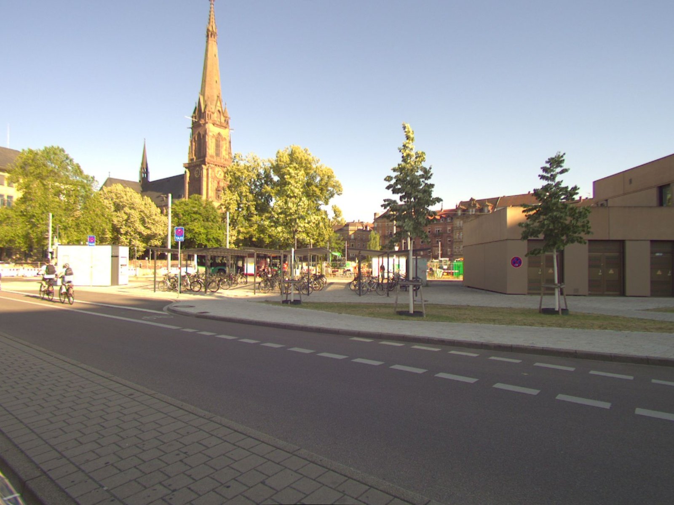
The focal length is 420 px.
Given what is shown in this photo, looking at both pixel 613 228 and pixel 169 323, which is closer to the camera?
pixel 169 323

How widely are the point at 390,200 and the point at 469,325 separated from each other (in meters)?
4.60

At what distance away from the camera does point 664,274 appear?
22701mm

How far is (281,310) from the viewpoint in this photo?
1440 centimetres

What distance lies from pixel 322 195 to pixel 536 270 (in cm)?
4787

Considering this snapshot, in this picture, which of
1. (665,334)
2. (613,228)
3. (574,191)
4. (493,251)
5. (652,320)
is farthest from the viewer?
(493,251)

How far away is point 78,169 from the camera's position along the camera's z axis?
69433mm

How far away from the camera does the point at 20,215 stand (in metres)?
66.9

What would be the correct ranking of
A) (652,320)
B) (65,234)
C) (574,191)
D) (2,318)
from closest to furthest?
(2,318), (652,320), (574,191), (65,234)

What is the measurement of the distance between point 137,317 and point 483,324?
960cm

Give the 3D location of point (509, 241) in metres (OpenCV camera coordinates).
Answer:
(9.01, -0.58, 22.75)

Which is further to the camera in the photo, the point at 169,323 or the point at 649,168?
the point at 649,168

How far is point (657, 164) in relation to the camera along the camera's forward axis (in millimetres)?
25063

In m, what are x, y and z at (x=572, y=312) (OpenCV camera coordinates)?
(8.72, 2.19, 16.24)

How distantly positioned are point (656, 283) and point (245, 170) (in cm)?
6004

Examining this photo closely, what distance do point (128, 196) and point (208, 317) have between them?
7574 cm

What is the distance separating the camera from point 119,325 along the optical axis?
397 inches

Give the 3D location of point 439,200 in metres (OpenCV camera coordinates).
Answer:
(3.25, -1.62, 13.63)

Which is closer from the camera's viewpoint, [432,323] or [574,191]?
[432,323]

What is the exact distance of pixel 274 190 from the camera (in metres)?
66.5

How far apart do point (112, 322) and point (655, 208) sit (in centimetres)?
2533

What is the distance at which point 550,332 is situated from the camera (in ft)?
32.4

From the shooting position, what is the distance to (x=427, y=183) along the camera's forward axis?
43.4ft
